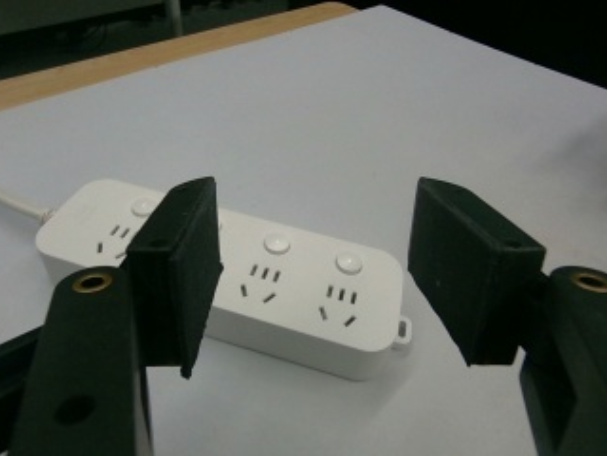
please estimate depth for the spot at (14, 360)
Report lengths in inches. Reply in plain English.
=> The z-distance from the camera to the spot at (14, 360) is 2.7 inches.
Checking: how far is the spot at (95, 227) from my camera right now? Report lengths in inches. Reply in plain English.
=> The spot at (95, 227) has a depth from the camera of 9.1 inches.
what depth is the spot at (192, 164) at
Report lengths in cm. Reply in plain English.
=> Measured from the camera, the spot at (192, 164) is 33.2 centimetres away.
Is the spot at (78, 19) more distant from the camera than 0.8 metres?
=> yes
